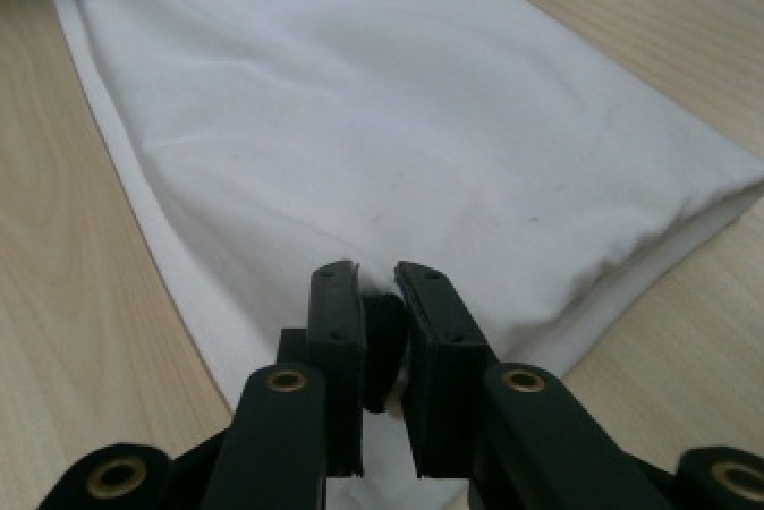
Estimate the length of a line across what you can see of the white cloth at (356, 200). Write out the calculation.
Real span ~ 21.3 cm
Endpoints: (132, 200), (753, 200)
Span in pixels = 753 - 132 = 621 px
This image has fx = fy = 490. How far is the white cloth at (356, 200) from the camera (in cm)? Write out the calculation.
Distance from the camera = focal length * real span / span in pixels = 490 * 21.3 / 621 = 16.8 cm
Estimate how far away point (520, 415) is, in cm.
6.3
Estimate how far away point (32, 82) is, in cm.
23.0
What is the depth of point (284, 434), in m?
0.060
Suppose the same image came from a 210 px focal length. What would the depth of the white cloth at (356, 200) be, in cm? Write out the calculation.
Distance from the camera = focal length * real span / span in pixels = 210 * 21.3 / 621 = 7.2 cm
